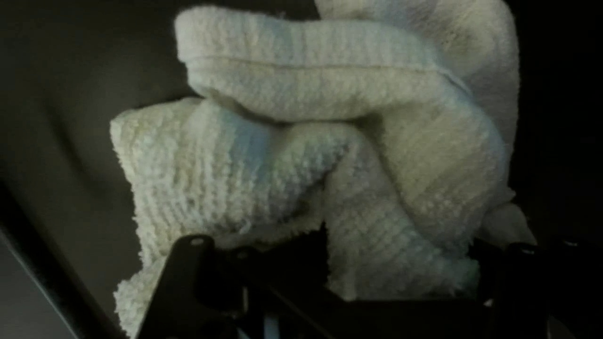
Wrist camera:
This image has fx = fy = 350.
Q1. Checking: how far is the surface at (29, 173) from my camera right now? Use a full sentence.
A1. In this image, the depth of the surface at (29, 173) is roughly 15.8 cm.

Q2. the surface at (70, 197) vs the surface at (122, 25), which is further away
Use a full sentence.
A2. Comparing the surface at (70, 197) with the surface at (122, 25), the object at greater depth is the surface at (70, 197).

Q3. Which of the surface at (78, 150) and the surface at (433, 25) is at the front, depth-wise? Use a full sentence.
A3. Of the surface at (78, 150) and the surface at (433, 25), nearest the camera position is the surface at (433, 25).

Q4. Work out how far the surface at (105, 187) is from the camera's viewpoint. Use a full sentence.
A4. The distance between the lens and the surface at (105, 187) is 15.8 cm.

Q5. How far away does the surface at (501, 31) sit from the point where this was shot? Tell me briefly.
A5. The surface at (501, 31) sits 10.7 cm from the camera.

